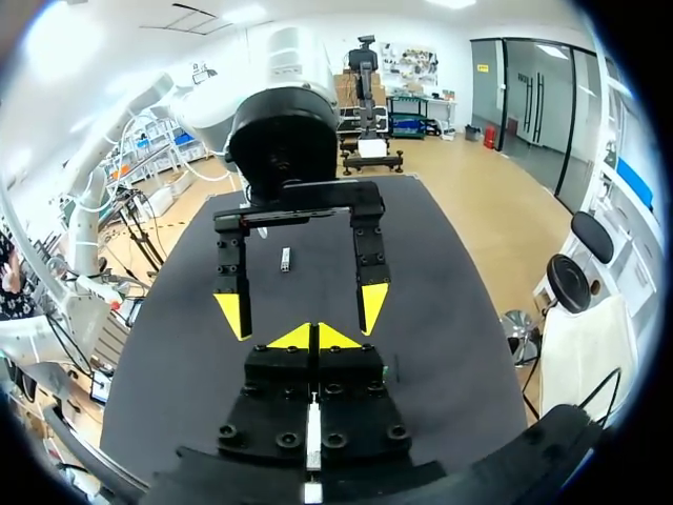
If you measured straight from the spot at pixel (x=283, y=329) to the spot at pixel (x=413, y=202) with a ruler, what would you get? 409 millimeters.
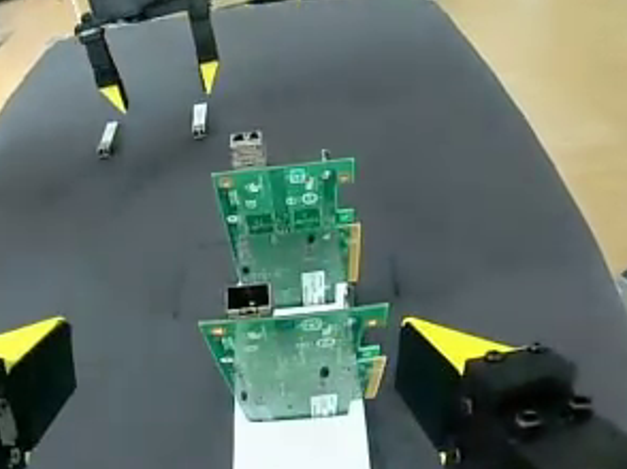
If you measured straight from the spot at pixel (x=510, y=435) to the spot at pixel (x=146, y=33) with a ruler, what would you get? 728 millimeters.
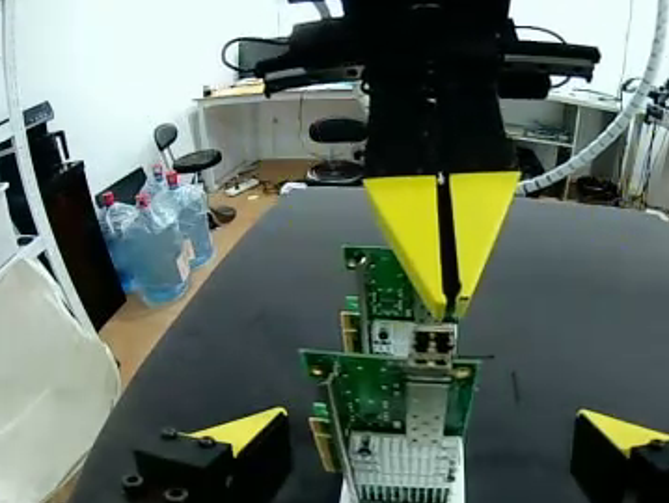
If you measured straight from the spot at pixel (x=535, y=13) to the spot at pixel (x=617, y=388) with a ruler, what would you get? 2901 millimeters.
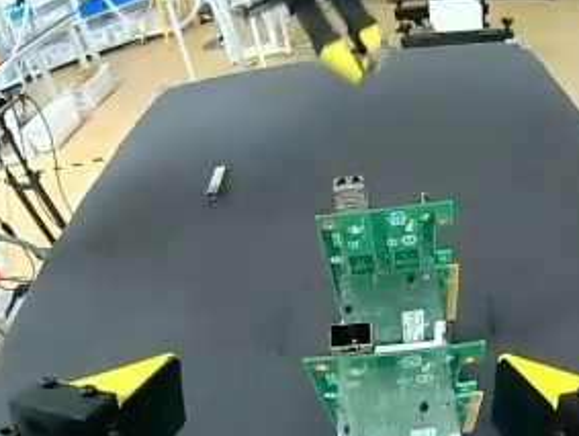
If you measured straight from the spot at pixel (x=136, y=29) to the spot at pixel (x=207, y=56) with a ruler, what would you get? 1621 millimeters.
